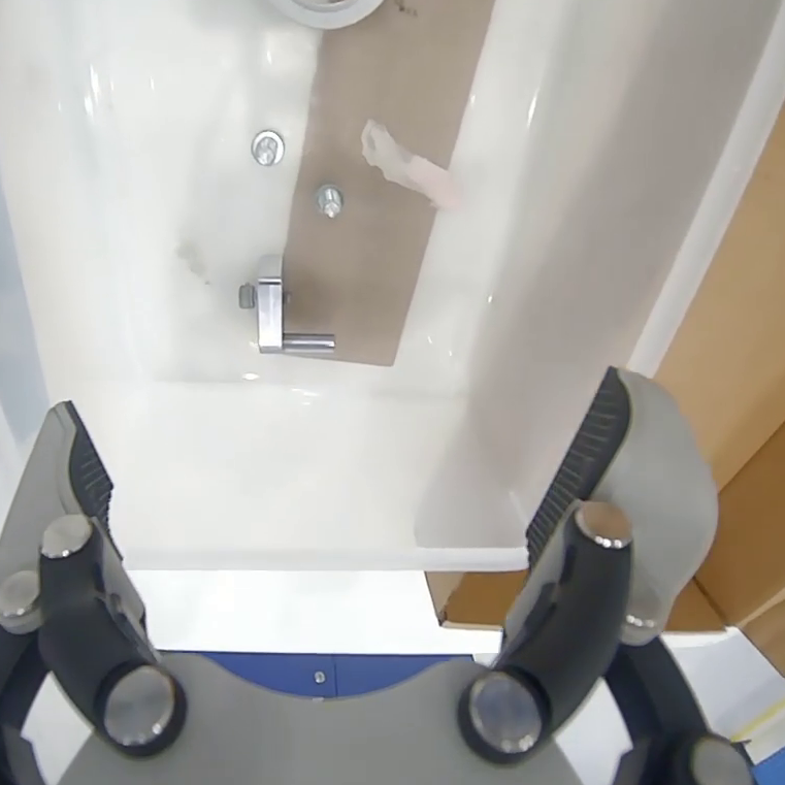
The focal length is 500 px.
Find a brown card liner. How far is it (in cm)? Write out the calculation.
Position in the image: (403, 91)
Edge pixels: (315, 73), (463, 114)
Size in pixels = sqrt((463 - 315)^2 + (114 - 73)^2) = 154 px
Actual size ≈ 5.8 cm
Distance from the camera = focal length * actual size / size in pixels = 500 * 5.8 / 154 = 18.8 cm
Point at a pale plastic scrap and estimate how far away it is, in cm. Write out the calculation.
Position in the image: (409, 166)
Edge pixels: (361, 137), (457, 202)
Size in pixels = sqrt((457 - 361)^2 + (202 - 137)^2) = 116 px
Actual size ≈ 4.9 cm
Distance from the camera = focal length * actual size / size in pixels = 500 * 4.9 / 116 = 21.1 cm
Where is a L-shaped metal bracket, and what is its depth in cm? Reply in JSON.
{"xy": [273, 321], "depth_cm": 21.5}
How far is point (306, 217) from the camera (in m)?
0.208
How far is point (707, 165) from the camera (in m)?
0.132
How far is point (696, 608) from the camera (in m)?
0.327
